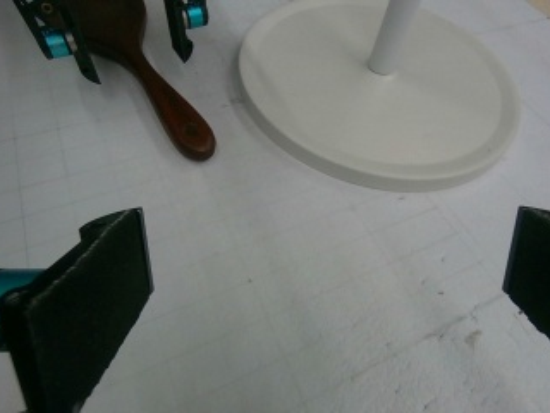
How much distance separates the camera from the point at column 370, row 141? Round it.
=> 23 centimeters
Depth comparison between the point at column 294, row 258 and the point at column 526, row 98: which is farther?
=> the point at column 526, row 98
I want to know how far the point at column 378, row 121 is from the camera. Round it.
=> 24 centimeters
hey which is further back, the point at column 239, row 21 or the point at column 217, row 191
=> the point at column 239, row 21
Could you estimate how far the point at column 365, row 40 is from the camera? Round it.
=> 29 centimeters
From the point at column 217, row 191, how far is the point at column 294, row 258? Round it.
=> 6 centimeters
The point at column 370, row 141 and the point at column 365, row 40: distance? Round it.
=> 11 centimeters
